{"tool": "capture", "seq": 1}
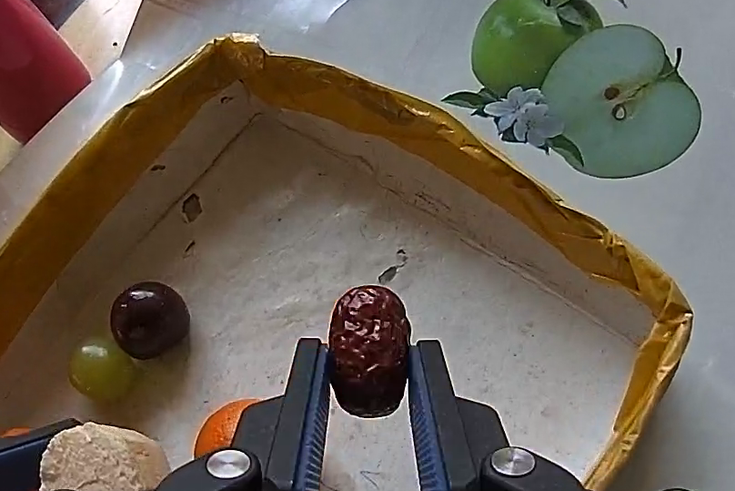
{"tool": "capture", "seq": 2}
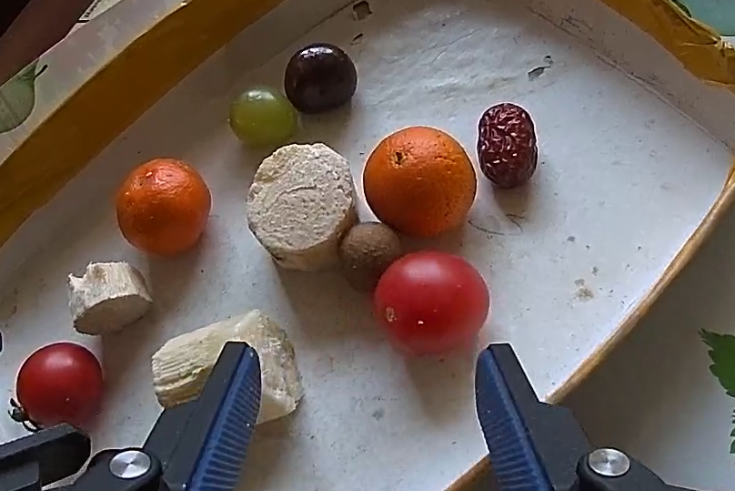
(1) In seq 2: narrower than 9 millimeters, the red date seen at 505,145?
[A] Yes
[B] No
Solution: [B] No
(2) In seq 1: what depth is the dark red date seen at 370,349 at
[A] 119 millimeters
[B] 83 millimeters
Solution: [A] 119 millimeters
